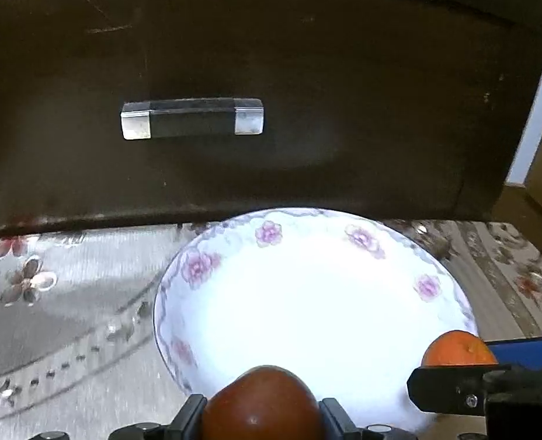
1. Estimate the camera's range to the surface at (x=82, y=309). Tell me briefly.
I'd say 0.257 meters.
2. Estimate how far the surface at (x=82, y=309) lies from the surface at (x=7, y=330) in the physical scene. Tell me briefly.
Roughly 0.053 meters.
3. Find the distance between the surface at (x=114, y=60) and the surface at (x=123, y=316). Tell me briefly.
Approximately 0.164 meters.
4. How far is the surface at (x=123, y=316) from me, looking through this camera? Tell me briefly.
Estimated at 0.256 meters.
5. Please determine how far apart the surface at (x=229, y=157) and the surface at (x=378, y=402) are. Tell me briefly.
About 0.192 meters, straight-line.
